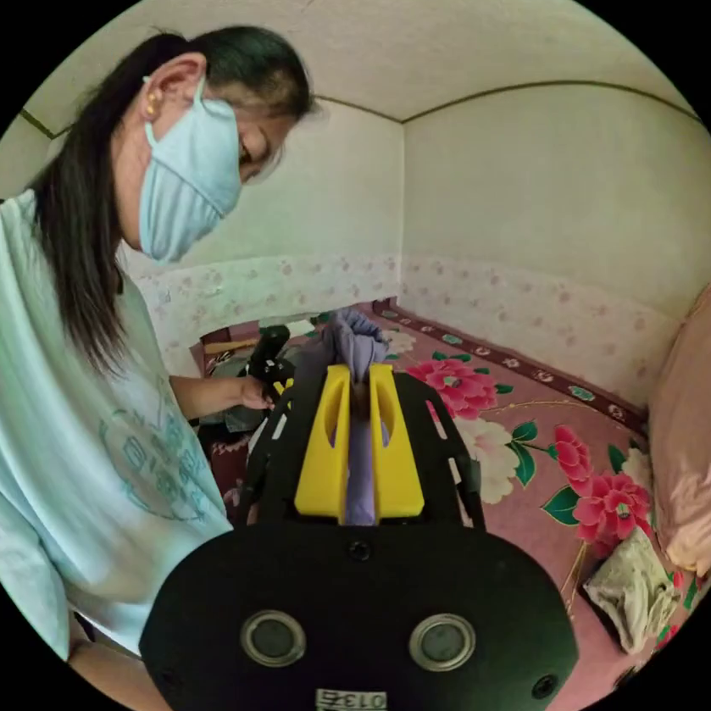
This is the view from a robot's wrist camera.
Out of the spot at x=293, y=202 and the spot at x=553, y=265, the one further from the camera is the spot at x=293, y=202.
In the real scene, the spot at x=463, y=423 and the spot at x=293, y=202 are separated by 2.2 m, point to point.
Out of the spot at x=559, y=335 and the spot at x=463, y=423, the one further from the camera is the spot at x=559, y=335.
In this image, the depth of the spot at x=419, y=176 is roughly 2.1 m.
